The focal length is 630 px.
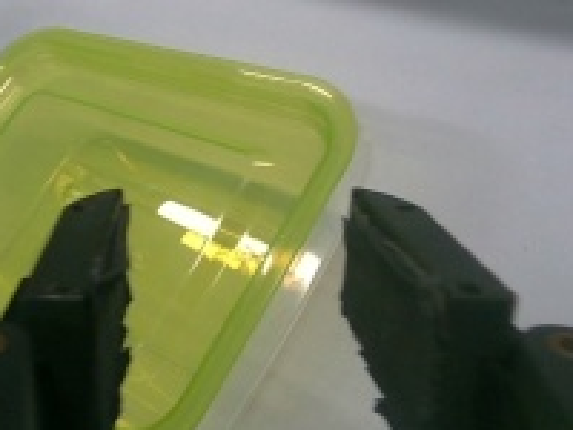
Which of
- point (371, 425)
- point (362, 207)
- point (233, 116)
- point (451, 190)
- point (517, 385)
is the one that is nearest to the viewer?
point (517, 385)

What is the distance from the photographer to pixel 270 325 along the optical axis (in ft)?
0.643

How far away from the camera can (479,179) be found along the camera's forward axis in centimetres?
20.2

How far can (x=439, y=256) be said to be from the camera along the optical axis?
0.276ft

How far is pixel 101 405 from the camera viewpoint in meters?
0.075

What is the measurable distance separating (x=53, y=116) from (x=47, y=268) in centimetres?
19.2

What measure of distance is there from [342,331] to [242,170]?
0.070 m

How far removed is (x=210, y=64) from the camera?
0.231 meters

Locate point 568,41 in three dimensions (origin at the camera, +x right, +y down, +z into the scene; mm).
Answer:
(90, -57, 218)

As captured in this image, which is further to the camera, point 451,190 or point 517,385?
point 451,190

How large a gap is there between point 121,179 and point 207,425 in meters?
0.101

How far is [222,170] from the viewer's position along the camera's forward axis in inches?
9.01

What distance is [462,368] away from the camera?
0.253ft

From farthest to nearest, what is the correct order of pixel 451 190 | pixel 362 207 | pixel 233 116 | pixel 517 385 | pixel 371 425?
1. pixel 233 116
2. pixel 451 190
3. pixel 371 425
4. pixel 362 207
5. pixel 517 385

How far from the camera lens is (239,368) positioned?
7.53 inches

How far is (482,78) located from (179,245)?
0.117m

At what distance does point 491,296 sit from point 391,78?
0.167 metres

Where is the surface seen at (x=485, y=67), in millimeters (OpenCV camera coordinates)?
(66, -50, 223)

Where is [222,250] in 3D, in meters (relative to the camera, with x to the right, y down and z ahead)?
(-0.023, 0.012, 0.213)

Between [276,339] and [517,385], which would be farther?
[276,339]

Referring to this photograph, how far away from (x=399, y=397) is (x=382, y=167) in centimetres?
13.5

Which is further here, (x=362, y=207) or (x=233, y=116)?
(x=233, y=116)

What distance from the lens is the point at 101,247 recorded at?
0.269 feet
